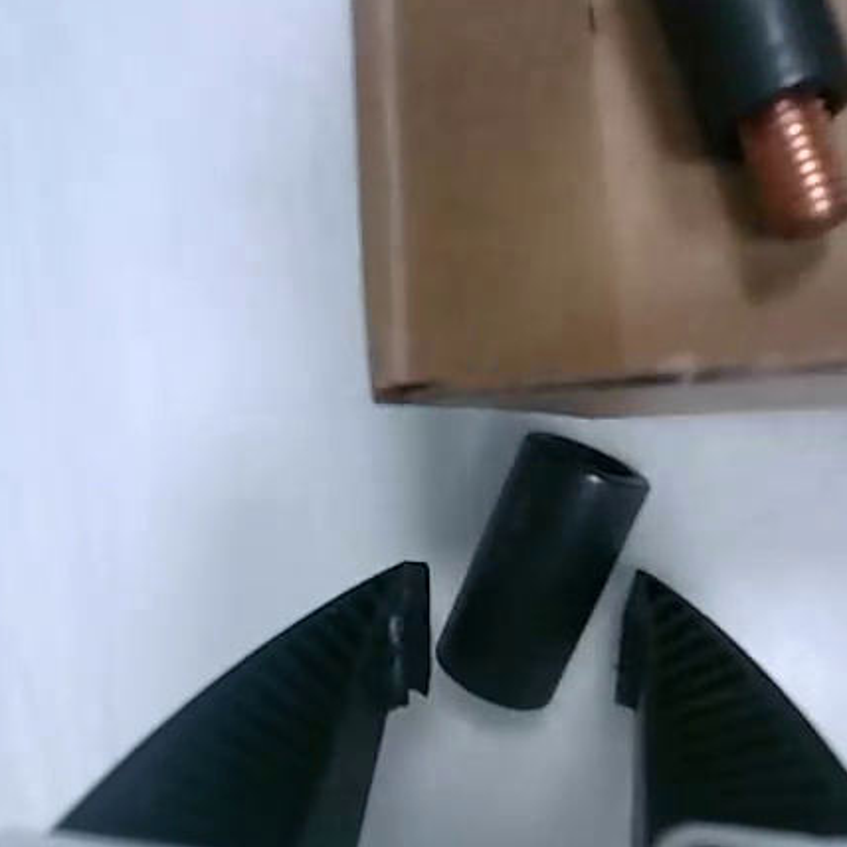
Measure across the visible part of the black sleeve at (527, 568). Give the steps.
Physical size: about 1.8 cm
Edges: (476, 545), (597, 600)
Size in pixels = sqrt((597 - 476)^2 + (600 - 545)^2) = 133 px
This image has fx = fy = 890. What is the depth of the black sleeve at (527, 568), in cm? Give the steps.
Depth = focal length * physical size / size in pixels = 890 * 1.8 / 133 = 12.0 cm
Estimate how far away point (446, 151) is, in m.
0.084
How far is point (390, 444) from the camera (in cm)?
14.7
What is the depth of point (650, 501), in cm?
12.5
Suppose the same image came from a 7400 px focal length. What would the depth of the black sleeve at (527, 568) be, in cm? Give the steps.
Depth = focal length * physical size / size in pixels = 7400 * 1.8 / 133 = 100.2 cm
